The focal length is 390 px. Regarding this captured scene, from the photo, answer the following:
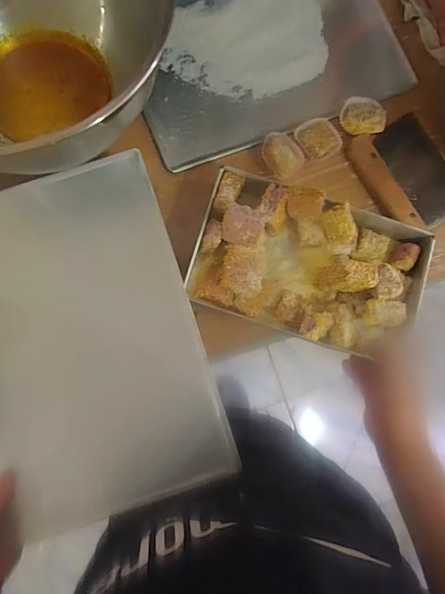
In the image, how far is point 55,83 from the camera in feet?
1.622

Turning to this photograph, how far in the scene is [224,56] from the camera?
518 mm

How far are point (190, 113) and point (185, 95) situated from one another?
25 mm

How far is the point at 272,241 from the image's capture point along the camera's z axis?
485 mm

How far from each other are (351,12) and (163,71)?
29.8 centimetres

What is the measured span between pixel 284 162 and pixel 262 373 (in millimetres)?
926

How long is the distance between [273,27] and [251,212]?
0.289 m

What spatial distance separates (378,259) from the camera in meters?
0.477

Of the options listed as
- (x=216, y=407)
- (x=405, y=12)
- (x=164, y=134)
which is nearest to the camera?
(x=216, y=407)

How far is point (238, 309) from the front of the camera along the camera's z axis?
1.475 feet

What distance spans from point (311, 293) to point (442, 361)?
4.709ft

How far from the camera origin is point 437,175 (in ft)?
1.936

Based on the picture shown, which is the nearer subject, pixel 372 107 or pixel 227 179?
pixel 227 179

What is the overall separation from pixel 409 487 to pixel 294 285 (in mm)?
235

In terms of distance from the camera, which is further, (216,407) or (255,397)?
(255,397)

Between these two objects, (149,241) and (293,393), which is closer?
(149,241)

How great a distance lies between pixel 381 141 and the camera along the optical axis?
24.93 inches

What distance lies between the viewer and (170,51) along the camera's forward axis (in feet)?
1.680

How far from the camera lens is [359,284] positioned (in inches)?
16.85

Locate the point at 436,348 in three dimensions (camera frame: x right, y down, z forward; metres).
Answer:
(0.872, 0.208, 1.610)

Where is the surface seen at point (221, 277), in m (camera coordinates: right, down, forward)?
(-0.001, -0.022, 0.437)

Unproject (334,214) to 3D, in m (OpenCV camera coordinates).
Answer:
(0.126, -0.093, 0.445)

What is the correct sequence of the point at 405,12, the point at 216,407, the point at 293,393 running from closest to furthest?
1. the point at 216,407
2. the point at 405,12
3. the point at 293,393
